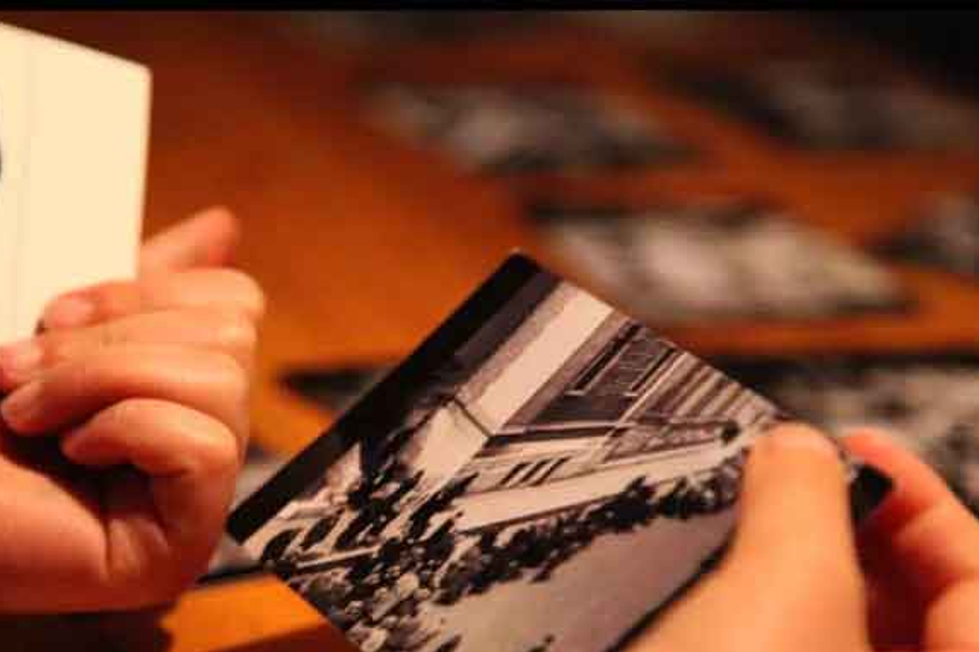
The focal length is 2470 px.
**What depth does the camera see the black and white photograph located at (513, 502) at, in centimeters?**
41.6

